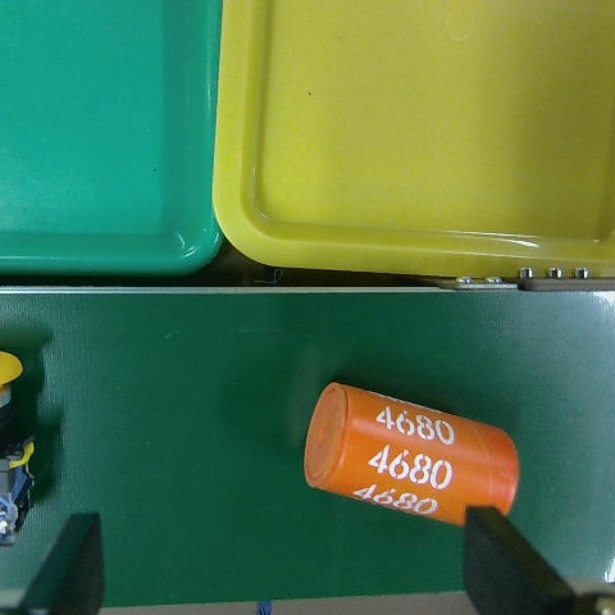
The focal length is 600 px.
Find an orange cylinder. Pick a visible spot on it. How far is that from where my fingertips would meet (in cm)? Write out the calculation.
Where the fingertips would meet: at (278, 522), depth ≈ 16.0 cm
Orange cylinder: at (387, 451), depth ≈ 24.0 cm
Forward = object depth − fingertip depth = 24.0 − 16.0 = 8.0 cm
Right of the fingertips ≈ 5.0 cm
Down from the fingertips ≈ 0.0 cm
Straight-line distance = √(forward² + right² + down²) = √(8.0² + 5.0² + 0.0²) = 9.4 cm
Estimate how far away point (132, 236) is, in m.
0.324
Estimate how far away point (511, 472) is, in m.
0.249
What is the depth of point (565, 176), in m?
0.341
